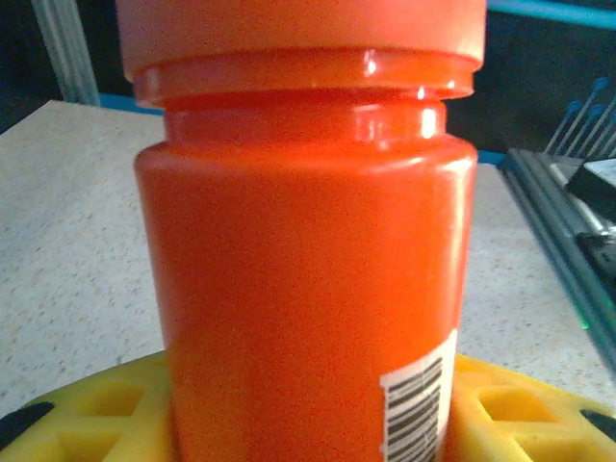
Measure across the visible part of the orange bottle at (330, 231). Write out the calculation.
Actual size ≈ 4.7 cm
Endpoints: (147, 231), (468, 231)
Size in the image = 468 - 147 = 321 px
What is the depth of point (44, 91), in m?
0.56
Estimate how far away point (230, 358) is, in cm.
5.1
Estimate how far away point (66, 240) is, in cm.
37.3
